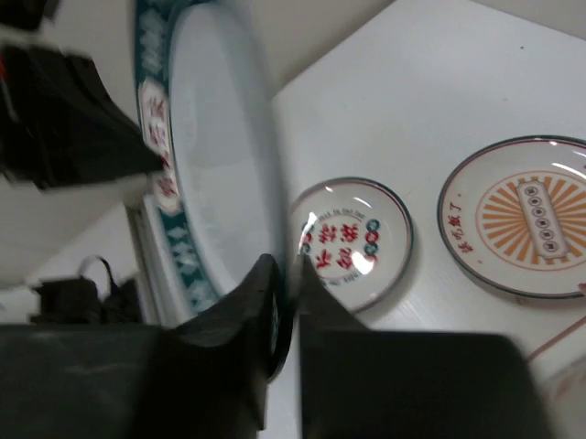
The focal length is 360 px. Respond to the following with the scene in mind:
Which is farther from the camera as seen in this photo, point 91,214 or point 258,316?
point 91,214

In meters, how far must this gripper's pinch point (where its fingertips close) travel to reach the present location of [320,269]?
0.33

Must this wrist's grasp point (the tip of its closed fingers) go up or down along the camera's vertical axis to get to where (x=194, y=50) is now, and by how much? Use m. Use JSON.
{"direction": "up", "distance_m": 0.104}

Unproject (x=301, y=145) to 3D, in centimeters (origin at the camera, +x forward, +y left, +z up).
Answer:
(60.9, -0.1, 12.0)

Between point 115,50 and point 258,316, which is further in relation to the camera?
point 115,50

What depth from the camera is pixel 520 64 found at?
50.3cm

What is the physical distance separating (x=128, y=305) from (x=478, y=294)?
517 mm

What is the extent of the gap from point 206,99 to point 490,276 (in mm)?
336

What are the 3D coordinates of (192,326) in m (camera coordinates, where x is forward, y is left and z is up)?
(0.077, 0.023, -0.023)

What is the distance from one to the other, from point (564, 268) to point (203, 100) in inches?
14.73

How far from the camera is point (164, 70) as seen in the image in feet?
0.68

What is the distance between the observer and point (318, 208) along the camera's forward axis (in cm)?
51.9

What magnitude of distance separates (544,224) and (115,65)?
64.4 centimetres

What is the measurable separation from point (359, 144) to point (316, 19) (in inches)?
11.70

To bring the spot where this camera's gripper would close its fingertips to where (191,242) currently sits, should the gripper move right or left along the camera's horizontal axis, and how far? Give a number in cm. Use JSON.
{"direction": "left", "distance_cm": 6.6}

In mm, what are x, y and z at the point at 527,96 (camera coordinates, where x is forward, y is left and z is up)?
(473, -302, 161)

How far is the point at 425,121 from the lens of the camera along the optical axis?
52.4 cm

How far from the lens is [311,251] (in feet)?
1.62

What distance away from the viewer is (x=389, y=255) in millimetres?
445

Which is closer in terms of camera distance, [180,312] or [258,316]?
[258,316]

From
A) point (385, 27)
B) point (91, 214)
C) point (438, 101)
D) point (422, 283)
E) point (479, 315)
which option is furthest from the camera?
point (91, 214)

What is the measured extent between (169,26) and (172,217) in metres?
0.12

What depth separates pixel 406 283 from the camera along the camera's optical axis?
0.42m

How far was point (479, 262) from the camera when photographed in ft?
1.27

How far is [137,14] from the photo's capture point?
0.636 ft

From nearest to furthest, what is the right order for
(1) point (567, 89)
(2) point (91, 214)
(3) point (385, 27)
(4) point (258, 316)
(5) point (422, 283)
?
(4) point (258, 316) → (5) point (422, 283) → (1) point (567, 89) → (3) point (385, 27) → (2) point (91, 214)

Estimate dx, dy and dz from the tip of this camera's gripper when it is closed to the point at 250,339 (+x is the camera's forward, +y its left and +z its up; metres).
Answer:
(-0.080, 0.004, -0.005)
